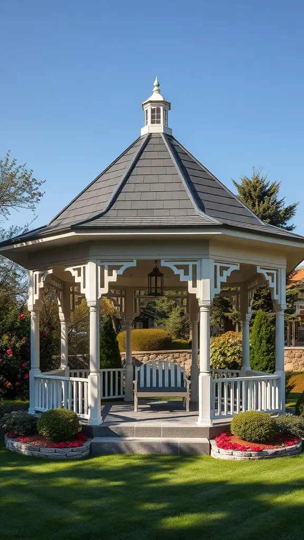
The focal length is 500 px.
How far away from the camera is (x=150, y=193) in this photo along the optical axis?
349 inches

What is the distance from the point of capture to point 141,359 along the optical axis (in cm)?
2188

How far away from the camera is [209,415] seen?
8.00 m

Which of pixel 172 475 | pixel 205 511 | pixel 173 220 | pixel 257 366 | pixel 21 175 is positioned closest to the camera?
pixel 205 511

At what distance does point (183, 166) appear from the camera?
9602 mm

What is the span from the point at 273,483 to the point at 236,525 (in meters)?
1.40

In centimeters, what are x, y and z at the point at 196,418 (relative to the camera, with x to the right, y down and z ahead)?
(80, 267, 890)

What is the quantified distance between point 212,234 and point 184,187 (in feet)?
5.06

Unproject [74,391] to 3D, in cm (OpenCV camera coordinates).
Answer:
(-130, 204, 834)

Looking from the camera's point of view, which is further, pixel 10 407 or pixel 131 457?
pixel 10 407

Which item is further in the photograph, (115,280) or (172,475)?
(115,280)

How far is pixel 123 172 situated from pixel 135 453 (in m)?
5.06

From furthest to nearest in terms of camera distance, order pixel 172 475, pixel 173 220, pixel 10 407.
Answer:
1. pixel 10 407
2. pixel 173 220
3. pixel 172 475

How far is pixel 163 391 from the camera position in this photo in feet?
30.9

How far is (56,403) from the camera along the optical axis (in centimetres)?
874

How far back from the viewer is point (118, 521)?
196 inches

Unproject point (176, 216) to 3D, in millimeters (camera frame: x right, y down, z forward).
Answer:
(396, -883, 8172)

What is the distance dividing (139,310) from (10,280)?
9.88 metres

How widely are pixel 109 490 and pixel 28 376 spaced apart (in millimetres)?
7061

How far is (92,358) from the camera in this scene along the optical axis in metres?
8.20

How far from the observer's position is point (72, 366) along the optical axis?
18.4 m

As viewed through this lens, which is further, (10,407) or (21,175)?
(21,175)

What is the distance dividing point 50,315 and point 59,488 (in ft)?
46.0
